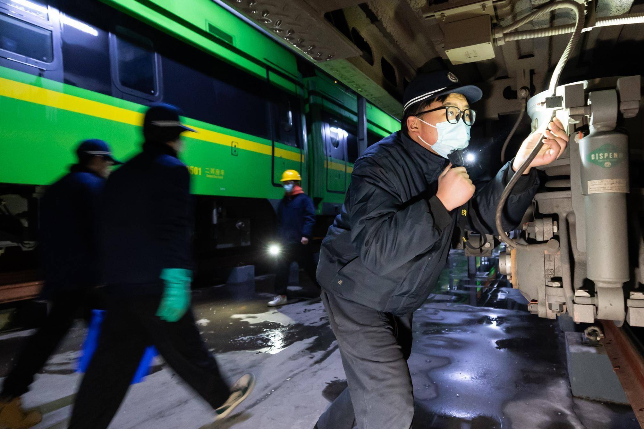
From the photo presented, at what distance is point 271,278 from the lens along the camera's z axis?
22.1 feet

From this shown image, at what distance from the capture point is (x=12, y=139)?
3.10m

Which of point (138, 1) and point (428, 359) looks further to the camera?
point (138, 1)

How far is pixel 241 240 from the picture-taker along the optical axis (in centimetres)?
603

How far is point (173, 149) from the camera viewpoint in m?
2.15

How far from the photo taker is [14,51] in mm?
3131

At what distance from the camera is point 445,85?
5.17 feet

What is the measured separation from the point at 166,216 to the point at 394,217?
1.25 meters

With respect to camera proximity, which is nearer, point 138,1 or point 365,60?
point 365,60

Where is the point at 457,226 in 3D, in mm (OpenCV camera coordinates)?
(719, 62, 1899)

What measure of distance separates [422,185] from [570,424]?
1539 millimetres

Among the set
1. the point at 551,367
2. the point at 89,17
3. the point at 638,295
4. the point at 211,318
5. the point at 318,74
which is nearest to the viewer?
the point at 638,295

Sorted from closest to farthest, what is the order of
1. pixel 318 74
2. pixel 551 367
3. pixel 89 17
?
pixel 551 367
pixel 89 17
pixel 318 74

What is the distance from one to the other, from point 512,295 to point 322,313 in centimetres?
253

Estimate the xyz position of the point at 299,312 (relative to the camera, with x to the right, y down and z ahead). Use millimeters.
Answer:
(-238, 1138, 4441)

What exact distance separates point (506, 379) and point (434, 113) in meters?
1.90

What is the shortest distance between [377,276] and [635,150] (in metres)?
1.19

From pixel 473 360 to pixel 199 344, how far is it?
1937mm

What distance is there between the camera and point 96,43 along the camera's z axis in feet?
12.0

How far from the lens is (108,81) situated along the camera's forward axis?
3.74 metres

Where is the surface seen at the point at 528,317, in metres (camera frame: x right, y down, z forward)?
(2.12, 1.05, 3.66)

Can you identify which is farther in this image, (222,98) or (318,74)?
(318,74)

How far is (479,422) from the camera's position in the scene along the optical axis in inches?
77.9
